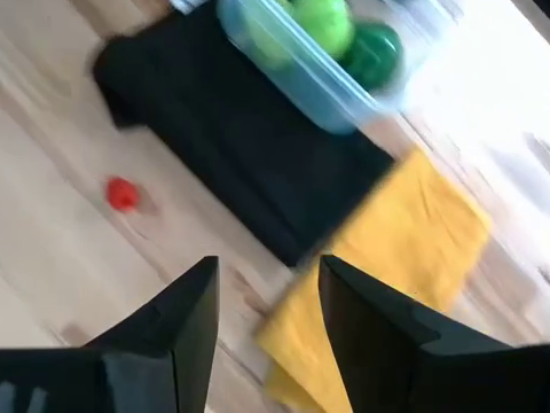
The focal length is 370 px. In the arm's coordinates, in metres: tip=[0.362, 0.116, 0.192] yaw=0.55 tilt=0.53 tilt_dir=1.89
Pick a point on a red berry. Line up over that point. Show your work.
Red berry: pixel (122, 194)
Going straight down, the gripper lands at: (219, 267)
Gap right in the image ≈ -0.077 m
Gap up in the image ≈ 0.056 m
Image right, in the arm's axes = (cos(yaw), sin(yaw)) = (cos(0.55), sin(0.55)) = (0.853, 0.523)
Image up, in the arm's axes = (-sin(yaw), cos(yaw)) = (-0.523, 0.853)
Move = gap right × image right + gap up × image up = -0.077 × (0.853, 0.523) + 0.056 × (-0.523, 0.853) = (-0.095, 0.007) m
Target = tip + move = (0.362, 0.116) + (-0.095, 0.007) = (0.267, 0.123) m
Distance to move = √((-0.095)² + 0.007²) = 0.095 m
Lined up to begin with (within 0.02 m)? 0.095 ≥ 0.02, so no
